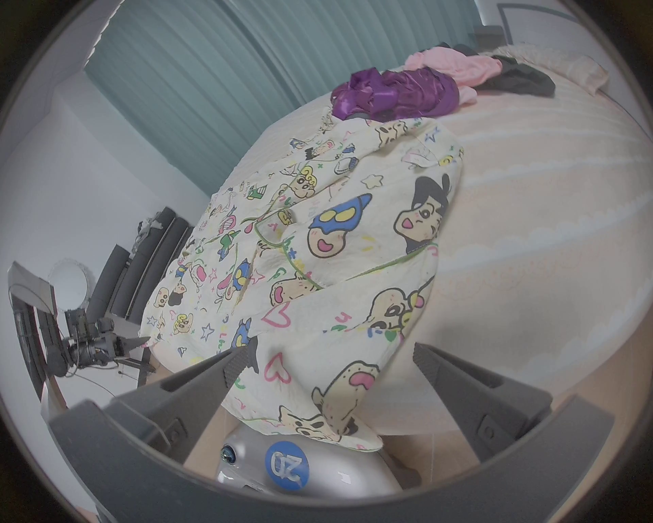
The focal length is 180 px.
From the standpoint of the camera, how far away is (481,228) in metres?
0.10

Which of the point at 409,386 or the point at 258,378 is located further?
the point at 258,378

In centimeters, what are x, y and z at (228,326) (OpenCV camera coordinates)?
(-9.9, 6.6, 15.9)

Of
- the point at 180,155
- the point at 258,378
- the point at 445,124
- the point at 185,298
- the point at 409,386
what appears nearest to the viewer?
the point at 409,386

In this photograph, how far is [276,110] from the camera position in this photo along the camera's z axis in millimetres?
1213

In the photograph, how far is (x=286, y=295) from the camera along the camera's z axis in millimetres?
138

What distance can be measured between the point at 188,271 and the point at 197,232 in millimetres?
229

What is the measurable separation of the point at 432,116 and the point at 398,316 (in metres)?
0.30

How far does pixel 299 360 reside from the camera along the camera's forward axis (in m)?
0.10

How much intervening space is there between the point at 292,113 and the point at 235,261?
1.16 meters

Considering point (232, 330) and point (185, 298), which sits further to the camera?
point (185, 298)

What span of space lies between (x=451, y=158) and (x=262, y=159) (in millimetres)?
539

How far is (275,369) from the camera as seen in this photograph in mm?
110

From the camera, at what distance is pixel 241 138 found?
4.655 ft

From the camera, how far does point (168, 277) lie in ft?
1.19

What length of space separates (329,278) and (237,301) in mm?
111

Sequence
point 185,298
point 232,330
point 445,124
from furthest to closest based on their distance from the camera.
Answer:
point 185,298
point 445,124
point 232,330

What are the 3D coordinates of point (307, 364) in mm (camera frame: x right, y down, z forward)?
(-12, 64, 100)

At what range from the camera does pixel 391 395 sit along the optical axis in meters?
0.08

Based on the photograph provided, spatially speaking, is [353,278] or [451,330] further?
[353,278]

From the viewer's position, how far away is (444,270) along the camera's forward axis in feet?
0.33

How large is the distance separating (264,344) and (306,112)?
92.4 centimetres

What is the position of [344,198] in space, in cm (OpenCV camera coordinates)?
(1.8, -6.3, 17.0)
